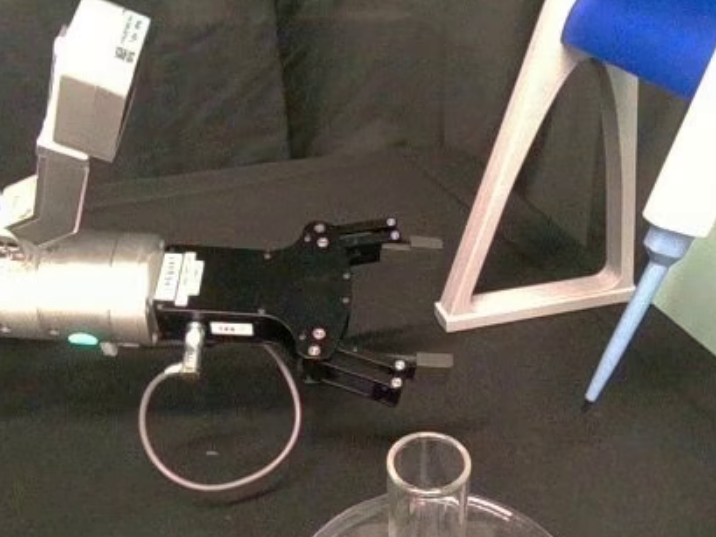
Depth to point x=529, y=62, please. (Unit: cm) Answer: About 43.6 centimeters from the camera.
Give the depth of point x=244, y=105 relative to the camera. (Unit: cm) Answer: Looks like 73.7 centimeters.
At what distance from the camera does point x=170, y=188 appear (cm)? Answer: Around 72.6 centimeters.
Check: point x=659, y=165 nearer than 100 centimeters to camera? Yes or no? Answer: Yes
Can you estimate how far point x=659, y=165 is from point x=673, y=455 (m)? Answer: They're about 0.492 meters apart.
